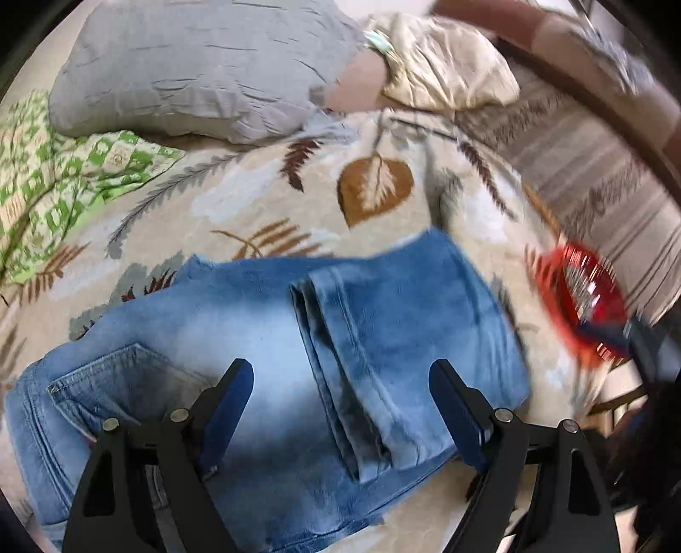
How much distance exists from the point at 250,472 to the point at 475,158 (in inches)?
23.33

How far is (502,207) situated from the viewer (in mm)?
361

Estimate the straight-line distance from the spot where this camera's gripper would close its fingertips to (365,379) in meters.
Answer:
0.058

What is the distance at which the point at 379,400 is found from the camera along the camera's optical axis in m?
0.167

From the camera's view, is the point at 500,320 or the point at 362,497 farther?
the point at 500,320

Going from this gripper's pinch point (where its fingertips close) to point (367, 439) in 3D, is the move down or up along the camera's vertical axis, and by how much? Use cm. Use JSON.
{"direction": "down", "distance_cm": 6.3}

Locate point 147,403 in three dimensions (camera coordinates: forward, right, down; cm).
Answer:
(12.8, -12.8, 7.5)

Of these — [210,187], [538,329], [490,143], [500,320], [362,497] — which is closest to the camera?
[362,497]

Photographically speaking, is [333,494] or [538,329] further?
[538,329]

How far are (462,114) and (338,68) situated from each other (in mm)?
352

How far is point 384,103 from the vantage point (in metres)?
0.494

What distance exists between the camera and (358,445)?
0.151 meters

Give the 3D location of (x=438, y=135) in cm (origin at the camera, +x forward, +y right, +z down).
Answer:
(46.1, 21.6, -33.7)

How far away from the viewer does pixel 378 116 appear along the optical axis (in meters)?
0.464

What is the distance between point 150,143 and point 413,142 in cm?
45.2

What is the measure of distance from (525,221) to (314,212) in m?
0.350

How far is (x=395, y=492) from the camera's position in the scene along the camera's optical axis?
0.423ft

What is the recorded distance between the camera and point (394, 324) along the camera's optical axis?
19.6 centimetres

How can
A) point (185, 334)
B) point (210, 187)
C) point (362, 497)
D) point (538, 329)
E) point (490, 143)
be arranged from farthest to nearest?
point (490, 143) > point (210, 187) > point (538, 329) > point (185, 334) > point (362, 497)

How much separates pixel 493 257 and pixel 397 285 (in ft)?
0.602

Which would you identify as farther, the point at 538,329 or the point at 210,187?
the point at 210,187

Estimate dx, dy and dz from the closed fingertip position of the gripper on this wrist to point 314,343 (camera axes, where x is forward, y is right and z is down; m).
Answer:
(0.063, -0.018, 0.004)

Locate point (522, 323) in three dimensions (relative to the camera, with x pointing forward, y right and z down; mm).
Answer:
(248, 213, 37)

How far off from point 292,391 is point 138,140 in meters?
0.397

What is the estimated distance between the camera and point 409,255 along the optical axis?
0.673 ft

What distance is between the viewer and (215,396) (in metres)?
0.078

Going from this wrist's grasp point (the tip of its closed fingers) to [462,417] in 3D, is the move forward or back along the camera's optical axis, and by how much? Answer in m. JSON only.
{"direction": "back", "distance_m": 0.055}
